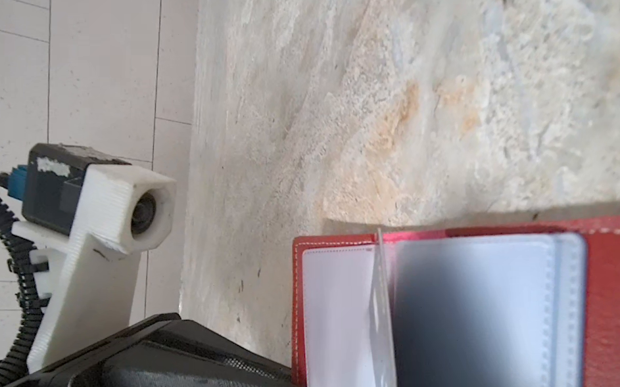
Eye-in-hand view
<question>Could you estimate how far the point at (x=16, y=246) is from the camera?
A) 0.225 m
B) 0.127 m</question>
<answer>A</answer>
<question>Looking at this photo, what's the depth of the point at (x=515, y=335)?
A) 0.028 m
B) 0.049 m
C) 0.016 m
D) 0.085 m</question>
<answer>D</answer>
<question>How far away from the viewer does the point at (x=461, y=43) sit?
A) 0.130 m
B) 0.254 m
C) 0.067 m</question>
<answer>A</answer>
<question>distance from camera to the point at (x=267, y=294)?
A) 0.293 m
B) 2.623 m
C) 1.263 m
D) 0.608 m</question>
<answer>A</answer>
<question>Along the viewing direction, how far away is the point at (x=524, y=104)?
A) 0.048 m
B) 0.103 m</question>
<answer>B</answer>
